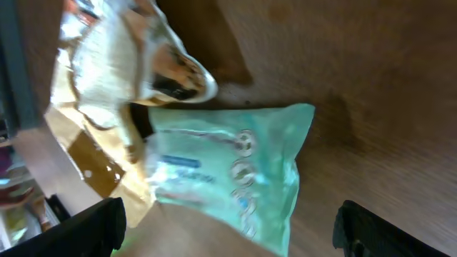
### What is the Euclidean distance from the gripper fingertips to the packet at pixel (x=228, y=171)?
3 centimetres.

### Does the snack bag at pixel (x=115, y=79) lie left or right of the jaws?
Left.

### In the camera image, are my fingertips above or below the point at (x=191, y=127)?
Below.

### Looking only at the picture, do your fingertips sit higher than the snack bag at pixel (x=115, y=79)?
No.

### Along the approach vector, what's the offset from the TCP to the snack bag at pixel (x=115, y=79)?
9 centimetres.

